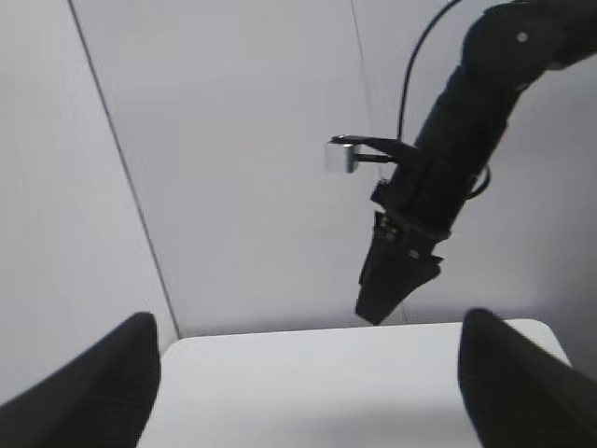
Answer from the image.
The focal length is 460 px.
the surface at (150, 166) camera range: 72.5 centimetres
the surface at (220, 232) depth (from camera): 74.1 centimetres
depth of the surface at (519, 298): 68.3 centimetres
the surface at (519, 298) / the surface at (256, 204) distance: 41.5 centimetres
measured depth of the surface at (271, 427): 56.4 centimetres
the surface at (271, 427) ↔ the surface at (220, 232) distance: 30.3 centimetres
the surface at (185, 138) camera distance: 69.7 centimetres
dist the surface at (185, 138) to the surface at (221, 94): 9.1 centimetres
